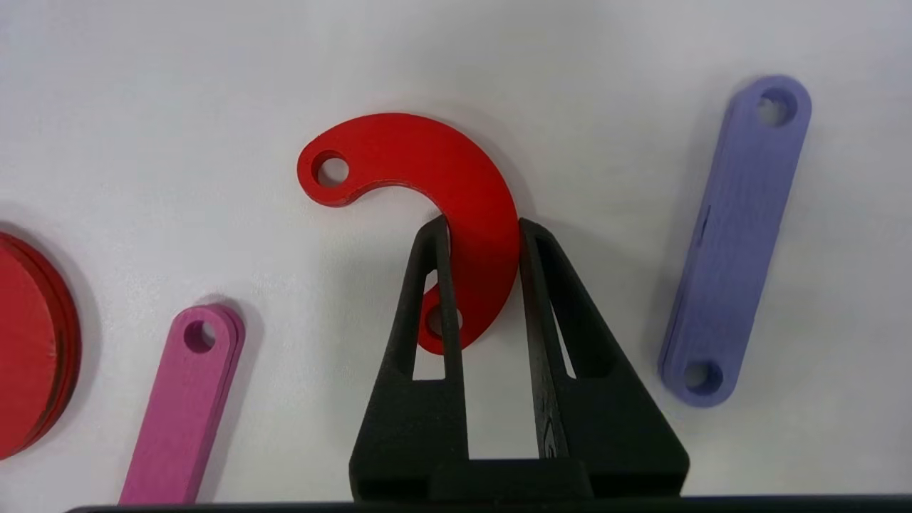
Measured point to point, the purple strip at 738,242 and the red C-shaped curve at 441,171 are 8.0 cm apart.
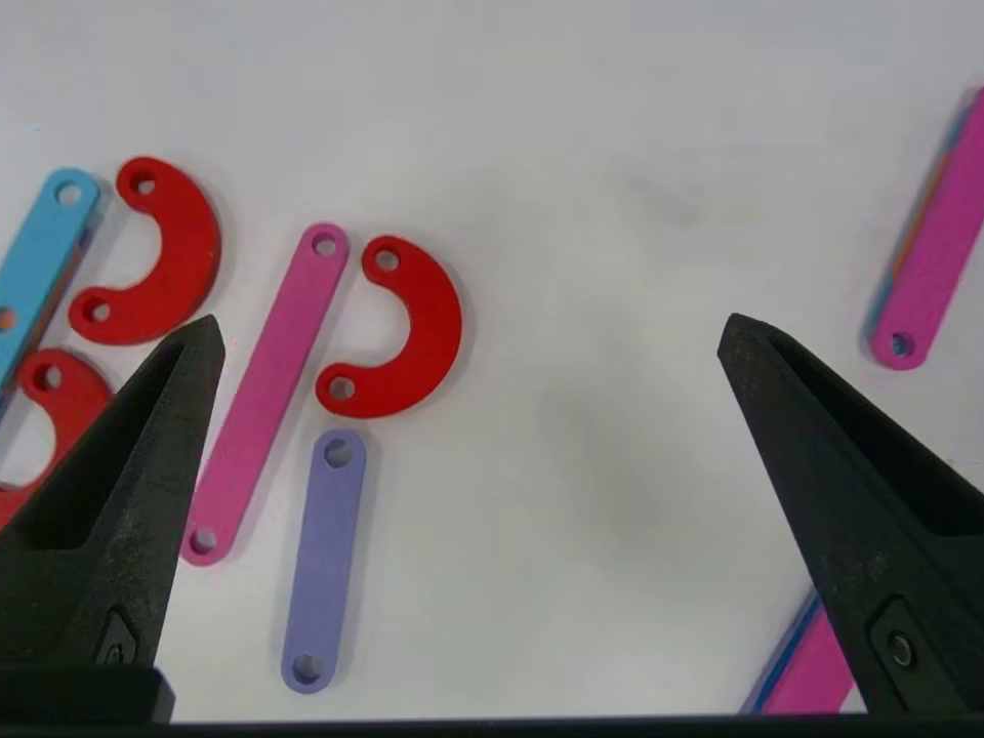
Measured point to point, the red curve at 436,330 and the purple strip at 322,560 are 9.0 cm apart.
